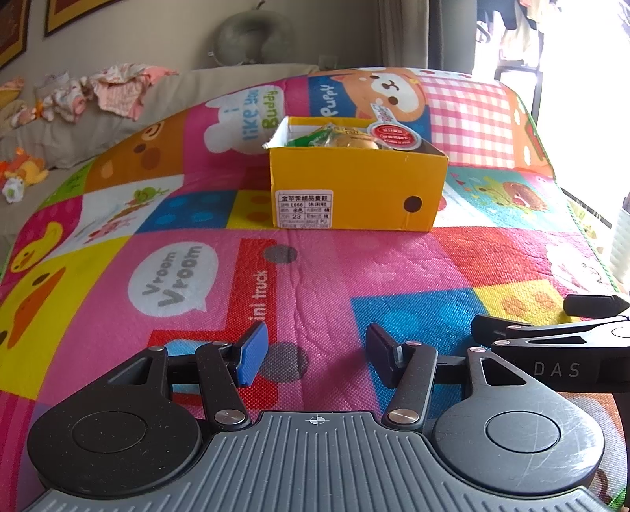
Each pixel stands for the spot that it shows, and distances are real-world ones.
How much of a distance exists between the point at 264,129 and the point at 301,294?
315 mm

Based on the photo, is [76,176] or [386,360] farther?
[76,176]

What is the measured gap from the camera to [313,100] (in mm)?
415

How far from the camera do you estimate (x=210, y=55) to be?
0.944m

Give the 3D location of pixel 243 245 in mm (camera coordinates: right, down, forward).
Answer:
(-63, -12, 243)

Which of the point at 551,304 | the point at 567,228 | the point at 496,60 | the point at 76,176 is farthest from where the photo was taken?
the point at 496,60

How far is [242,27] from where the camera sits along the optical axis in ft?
2.941

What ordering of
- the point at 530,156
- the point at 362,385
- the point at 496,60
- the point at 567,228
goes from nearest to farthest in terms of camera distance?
the point at 362,385 → the point at 567,228 → the point at 530,156 → the point at 496,60

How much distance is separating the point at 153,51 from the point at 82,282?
131.9cm

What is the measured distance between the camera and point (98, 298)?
0.568ft

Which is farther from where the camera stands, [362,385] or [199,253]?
[199,253]

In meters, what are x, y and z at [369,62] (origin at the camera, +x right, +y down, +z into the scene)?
(0.205, -0.798, 0.978)

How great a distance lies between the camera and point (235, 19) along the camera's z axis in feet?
2.875

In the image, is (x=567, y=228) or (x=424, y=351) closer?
(x=424, y=351)

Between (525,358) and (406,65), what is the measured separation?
2.911 feet

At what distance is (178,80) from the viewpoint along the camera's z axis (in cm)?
86.9

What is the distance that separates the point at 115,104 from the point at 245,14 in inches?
25.34

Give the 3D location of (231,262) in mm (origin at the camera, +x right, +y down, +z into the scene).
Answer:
(-68, 1, 222)

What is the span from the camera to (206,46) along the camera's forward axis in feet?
3.101

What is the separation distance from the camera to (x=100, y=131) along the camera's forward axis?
883mm

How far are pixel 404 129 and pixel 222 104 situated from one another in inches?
11.72

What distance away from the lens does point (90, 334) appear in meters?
0.144

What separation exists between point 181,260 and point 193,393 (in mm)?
129
